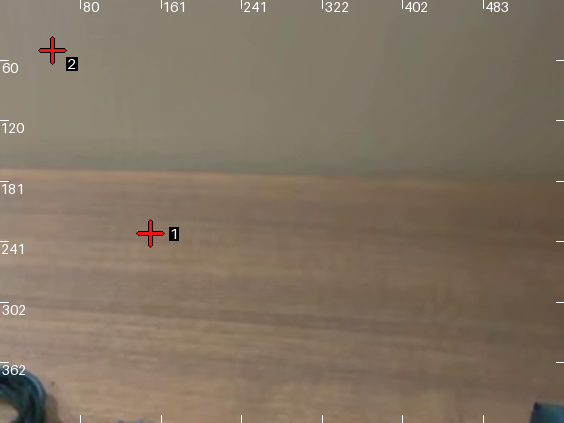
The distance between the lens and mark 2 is 24 inches.
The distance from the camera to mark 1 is 21 inches.
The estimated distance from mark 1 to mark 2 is 9 inches.
